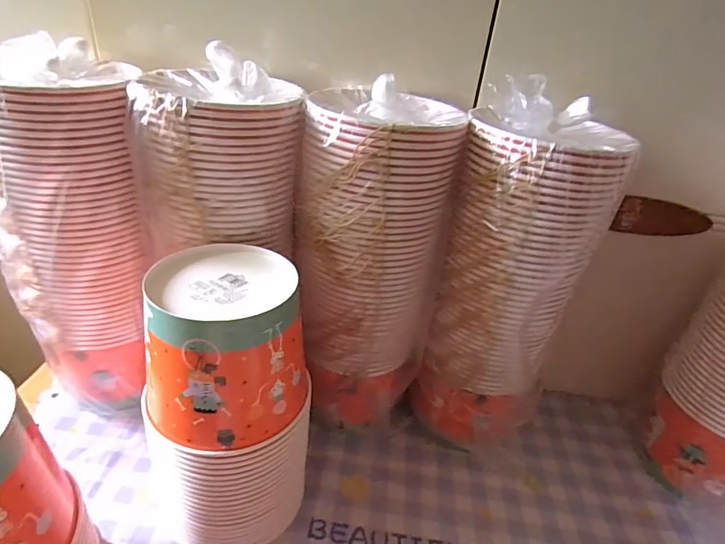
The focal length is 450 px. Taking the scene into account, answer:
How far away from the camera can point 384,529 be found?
0.533 m

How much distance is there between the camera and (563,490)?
0.601m

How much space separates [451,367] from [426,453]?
152 millimetres

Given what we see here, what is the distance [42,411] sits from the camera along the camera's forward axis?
62.9 centimetres

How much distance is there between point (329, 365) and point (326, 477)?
150mm

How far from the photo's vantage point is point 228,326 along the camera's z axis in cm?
37.7

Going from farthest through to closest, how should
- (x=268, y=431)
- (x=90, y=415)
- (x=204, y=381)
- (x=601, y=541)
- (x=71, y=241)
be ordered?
1. (x=90, y=415)
2. (x=601, y=541)
3. (x=71, y=241)
4. (x=268, y=431)
5. (x=204, y=381)

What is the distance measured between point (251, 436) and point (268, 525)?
16.1 centimetres

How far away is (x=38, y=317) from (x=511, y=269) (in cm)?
53.1

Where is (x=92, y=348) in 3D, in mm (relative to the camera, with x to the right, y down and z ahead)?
(-337, 95, 558)

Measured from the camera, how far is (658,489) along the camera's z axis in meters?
0.625

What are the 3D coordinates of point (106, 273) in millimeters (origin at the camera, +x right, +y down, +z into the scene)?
(-286, 2, 501)

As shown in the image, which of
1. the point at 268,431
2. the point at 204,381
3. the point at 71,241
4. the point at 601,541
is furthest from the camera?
the point at 601,541

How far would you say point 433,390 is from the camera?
1.922 feet

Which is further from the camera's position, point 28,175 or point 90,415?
point 90,415

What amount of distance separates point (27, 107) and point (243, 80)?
0.197 m

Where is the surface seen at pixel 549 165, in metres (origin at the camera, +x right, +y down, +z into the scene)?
(0.167, -0.095, 0.401)

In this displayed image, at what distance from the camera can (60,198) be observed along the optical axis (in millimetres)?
448

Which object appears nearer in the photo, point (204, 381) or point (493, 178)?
point (204, 381)

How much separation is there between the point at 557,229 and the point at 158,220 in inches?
15.80

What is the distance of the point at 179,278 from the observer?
0.411m

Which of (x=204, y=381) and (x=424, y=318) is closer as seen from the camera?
(x=204, y=381)

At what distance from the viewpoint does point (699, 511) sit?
0.533m
